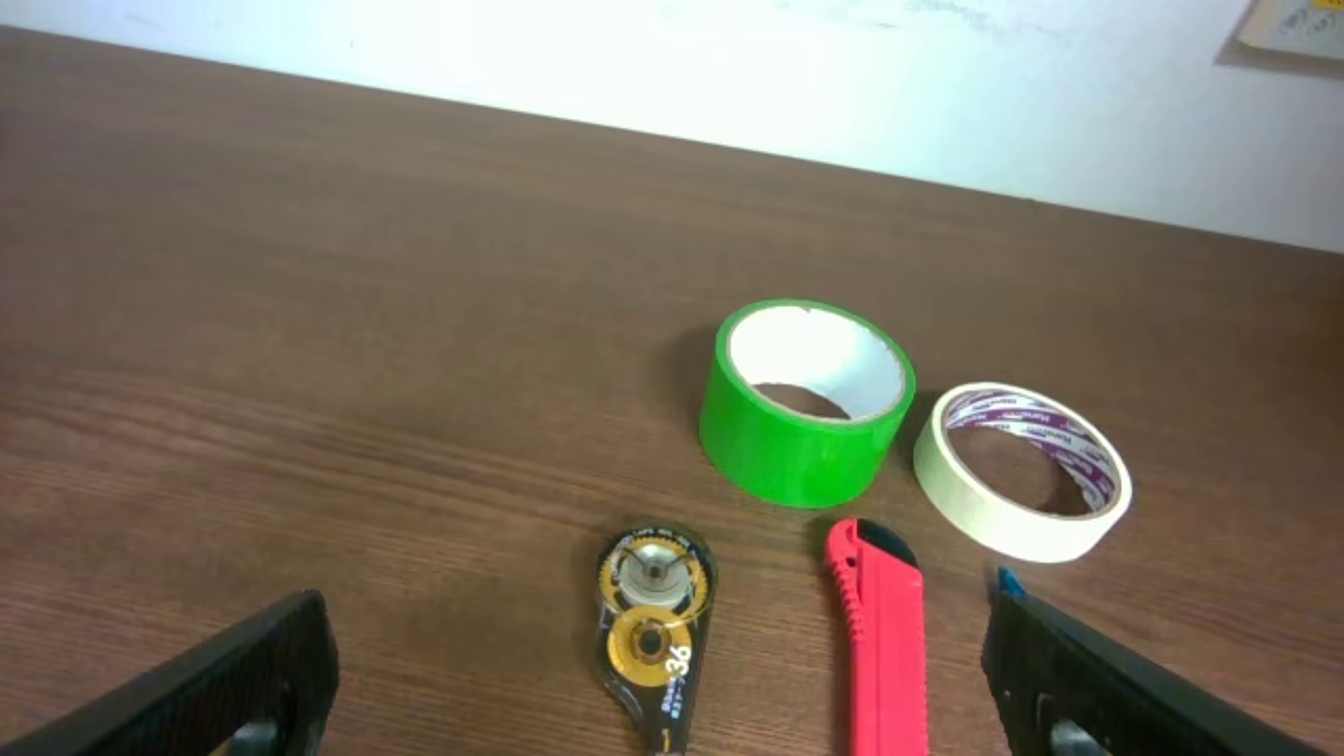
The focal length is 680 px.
What width must the gripper clear to close on the green tape roll @ (801,458) in inches? Just the number.
=> 3
depth from camera for the white tape roll @ (1038,536)
Answer in inches. Just the number.
=> 11
